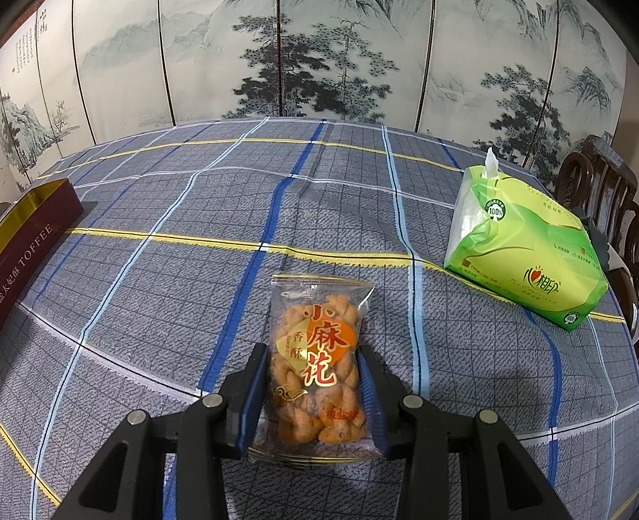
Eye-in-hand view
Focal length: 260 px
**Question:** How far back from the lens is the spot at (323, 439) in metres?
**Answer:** approx. 0.084 meters

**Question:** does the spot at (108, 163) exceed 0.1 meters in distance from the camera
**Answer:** yes

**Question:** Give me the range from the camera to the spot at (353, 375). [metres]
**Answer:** approx. 0.097 meters

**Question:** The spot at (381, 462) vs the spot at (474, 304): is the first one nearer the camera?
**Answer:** yes

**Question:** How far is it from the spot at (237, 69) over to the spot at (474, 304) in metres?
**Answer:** approx. 0.967 meters

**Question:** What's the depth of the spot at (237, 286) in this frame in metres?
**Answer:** approx. 0.152 meters

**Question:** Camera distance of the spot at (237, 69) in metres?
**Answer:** approx. 0.698 meters

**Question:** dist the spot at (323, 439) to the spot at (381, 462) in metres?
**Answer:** approx. 0.030 meters

